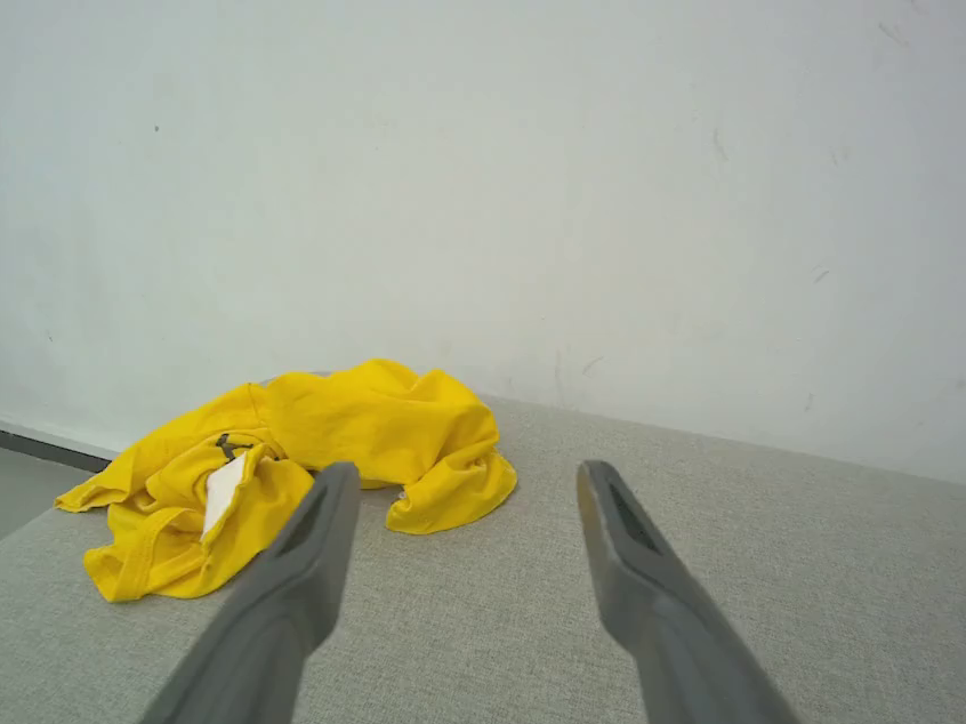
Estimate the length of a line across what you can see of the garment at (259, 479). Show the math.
Actual size ≈ 23.4 cm
Endpoints: (107, 521), (493, 417)
Apparent size = √((493 - 107)² + (521 - 417)²) = 400 px
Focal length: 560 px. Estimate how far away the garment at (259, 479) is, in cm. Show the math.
Depth = focal length · actual size / apparent size = 560 · 23.4 / 400 = 32.8 cm
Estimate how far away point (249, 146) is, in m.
0.622
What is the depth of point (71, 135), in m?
0.683
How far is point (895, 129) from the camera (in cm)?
44.3
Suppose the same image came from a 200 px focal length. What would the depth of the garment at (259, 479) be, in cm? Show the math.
Depth = focal length · actual size / apparent size = 200 · 23.4 / 400 = 11.7 cm
